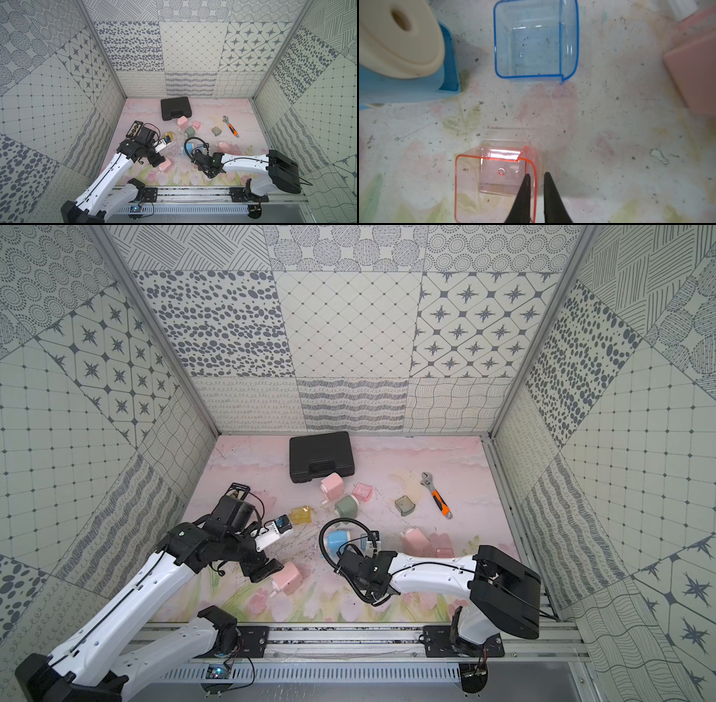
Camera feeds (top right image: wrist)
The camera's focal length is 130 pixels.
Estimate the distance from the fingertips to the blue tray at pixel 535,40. 0.109 m
